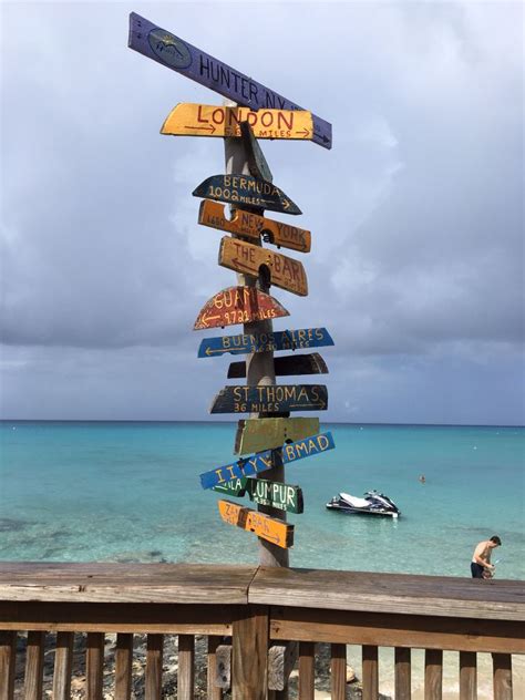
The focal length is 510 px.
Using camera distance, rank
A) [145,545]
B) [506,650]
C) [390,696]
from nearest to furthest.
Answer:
[506,650], [390,696], [145,545]

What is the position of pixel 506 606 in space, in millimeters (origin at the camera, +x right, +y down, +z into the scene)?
(1054, 1107, 2184)

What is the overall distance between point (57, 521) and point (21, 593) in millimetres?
25806

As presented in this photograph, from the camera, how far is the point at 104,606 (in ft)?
7.87

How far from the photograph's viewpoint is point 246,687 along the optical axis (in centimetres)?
237

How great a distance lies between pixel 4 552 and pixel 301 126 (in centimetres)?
1988

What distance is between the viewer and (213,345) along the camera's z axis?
3.23m

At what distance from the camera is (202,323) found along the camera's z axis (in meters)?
3.23

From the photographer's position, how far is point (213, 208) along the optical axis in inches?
128

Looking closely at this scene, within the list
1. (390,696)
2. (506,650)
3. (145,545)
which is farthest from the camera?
(145,545)

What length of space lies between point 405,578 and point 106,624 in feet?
4.83

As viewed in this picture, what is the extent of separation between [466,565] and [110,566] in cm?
1697

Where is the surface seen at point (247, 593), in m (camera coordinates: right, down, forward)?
(-0.07, 1.11, 2.32)

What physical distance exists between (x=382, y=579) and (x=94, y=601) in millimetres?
1380

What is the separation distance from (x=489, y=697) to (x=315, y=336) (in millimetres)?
7507

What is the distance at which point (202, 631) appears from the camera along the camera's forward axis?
7.83 ft

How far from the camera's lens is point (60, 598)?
2.32 m

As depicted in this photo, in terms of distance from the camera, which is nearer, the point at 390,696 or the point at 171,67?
the point at 171,67

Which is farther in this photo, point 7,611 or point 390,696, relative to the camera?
point 390,696

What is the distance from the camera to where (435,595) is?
2256 mm

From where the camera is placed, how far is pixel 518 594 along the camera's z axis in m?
2.31

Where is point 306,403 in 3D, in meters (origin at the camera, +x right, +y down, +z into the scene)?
(0.28, 0.34, 3.25)
